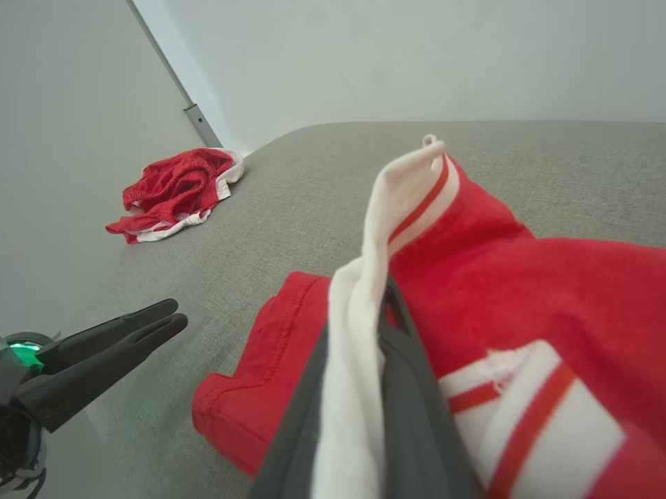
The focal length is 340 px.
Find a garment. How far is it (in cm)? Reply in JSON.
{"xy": [181, 188], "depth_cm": 42.7}
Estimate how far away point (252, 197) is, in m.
0.40
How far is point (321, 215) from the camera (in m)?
0.31
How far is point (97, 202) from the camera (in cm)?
88.9
